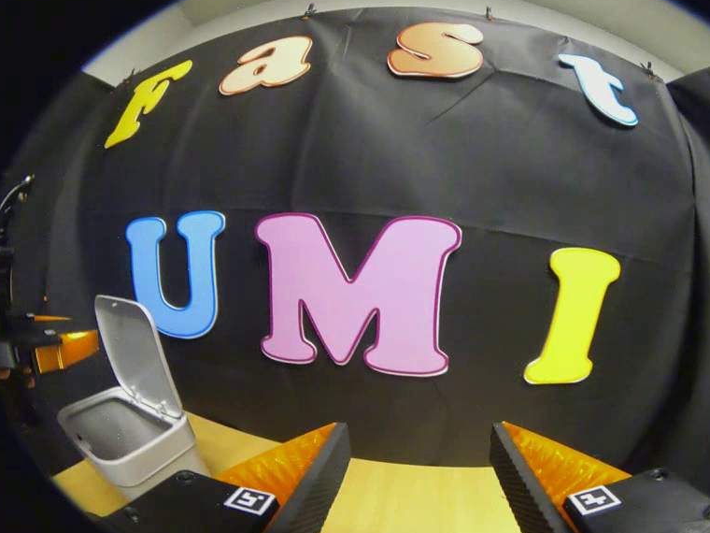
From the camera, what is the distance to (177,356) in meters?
0.683

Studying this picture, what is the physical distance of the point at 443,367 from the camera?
1.793 feet

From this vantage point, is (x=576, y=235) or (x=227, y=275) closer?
(x=576, y=235)

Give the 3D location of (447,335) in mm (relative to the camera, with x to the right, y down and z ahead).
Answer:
(179, 151, 543)

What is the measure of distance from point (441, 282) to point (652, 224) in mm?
574

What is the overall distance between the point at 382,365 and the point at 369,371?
35 millimetres

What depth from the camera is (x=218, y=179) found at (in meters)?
0.632

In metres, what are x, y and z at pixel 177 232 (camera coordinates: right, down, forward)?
(-0.439, -0.107, 0.634)

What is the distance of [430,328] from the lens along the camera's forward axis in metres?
0.547

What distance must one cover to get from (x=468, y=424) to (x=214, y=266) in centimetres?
71.2

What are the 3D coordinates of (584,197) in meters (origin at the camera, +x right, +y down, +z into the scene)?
(0.472, -0.188, 0.480)

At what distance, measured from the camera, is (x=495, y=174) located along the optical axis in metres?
0.519

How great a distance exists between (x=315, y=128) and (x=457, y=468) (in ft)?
3.275

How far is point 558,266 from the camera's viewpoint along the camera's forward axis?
491mm

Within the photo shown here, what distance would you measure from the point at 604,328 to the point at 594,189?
36.2 cm

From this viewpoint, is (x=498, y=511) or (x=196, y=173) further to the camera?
(x=196, y=173)

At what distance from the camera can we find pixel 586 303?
1.577 ft

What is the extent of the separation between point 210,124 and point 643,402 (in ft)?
4.669

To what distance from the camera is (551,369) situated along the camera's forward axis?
1.645 feet

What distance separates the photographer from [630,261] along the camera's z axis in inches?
17.97
